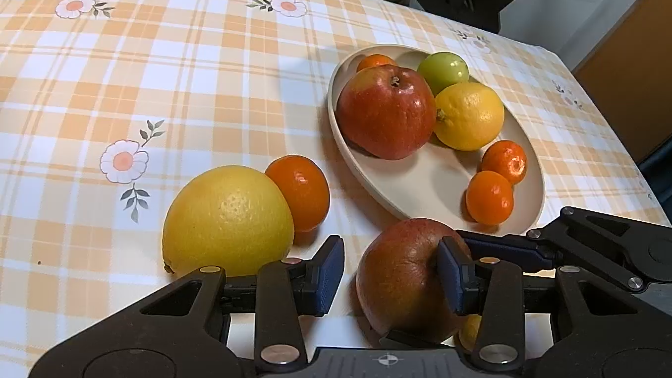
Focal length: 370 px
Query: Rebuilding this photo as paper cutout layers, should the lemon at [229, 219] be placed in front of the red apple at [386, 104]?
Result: yes
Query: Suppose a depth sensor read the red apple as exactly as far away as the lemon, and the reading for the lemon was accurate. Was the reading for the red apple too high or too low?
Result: too low
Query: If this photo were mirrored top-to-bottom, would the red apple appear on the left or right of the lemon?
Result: right
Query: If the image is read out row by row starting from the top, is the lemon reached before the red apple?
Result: no
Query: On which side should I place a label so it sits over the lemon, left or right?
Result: left
